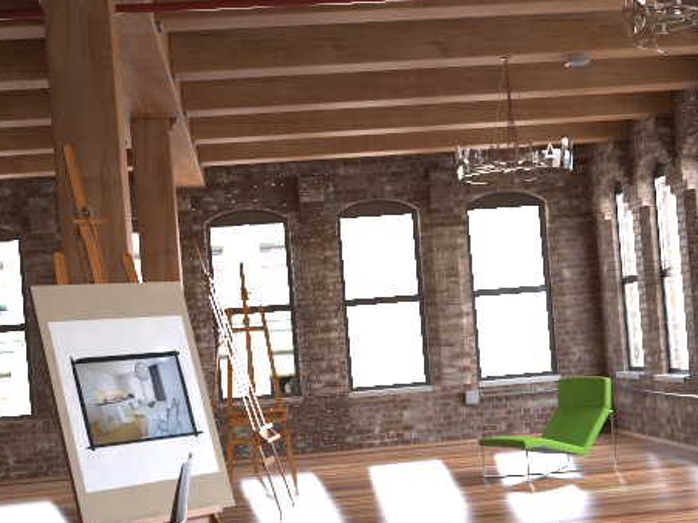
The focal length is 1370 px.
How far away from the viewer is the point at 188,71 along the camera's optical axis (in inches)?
363

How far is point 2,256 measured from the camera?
15.5m

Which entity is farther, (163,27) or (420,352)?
(420,352)

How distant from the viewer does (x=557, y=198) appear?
15714 mm

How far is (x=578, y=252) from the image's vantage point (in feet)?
51.6

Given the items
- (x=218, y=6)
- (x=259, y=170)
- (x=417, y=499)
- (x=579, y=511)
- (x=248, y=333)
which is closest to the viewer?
(x=218, y=6)

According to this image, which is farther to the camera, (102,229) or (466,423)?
(466,423)

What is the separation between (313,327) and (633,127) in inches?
167

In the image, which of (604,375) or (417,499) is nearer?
(417,499)

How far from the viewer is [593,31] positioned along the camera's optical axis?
942 cm

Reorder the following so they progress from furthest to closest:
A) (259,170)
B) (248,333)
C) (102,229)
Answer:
(259,170)
(248,333)
(102,229)

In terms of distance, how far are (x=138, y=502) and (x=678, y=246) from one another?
29.7 ft

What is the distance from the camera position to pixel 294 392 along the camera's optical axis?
51.0 feet

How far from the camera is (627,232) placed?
1501 cm

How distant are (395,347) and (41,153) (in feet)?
15.0

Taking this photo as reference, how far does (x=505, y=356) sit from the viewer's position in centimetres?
1576

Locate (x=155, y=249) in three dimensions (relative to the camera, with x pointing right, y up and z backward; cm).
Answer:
(-147, 8, -1059)

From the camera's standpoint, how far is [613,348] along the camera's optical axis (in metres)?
15.3

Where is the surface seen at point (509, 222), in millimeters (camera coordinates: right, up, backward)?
(1873, 457, -15883)

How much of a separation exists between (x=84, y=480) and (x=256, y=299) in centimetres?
1056

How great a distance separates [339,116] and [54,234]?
14.6 ft

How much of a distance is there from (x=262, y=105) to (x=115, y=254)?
4.68 meters

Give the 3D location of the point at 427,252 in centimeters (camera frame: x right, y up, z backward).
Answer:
(90, 9, -1565)
